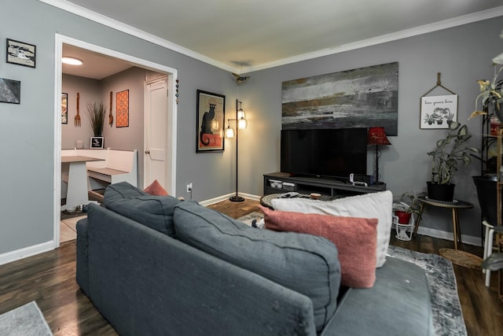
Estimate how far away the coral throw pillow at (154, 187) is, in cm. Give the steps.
Edge pixels: (154, 180), (168, 195)
Real size ≈ 14.9 cm
Size in pixels = √((168 - 154)² + (195 - 180)²) = 21 px
Focal length ≈ 250 px
Depth = focal length × real size / size in pixels = 250 × 14.9 / 21 = 177.4 cm
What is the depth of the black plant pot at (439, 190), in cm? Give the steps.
Edge pixels: (427, 190), (454, 192)
Real size ≈ 28.7 cm
Size in pixels = √((454 - 427)² + (192 - 190)²) = 27 px
Depth = focal length × real size / size in pixels = 250 × 28.7 / 27 = 265.7 cm
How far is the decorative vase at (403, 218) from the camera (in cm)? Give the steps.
Edge pixels: (394, 214), (411, 214)
Real size ≈ 19.7 cm
Size in pixels = 411 - 394 = 17 px
Depth = focal length × real size / size in pixels = 250 × 19.7 / 17 = 289.7 cm
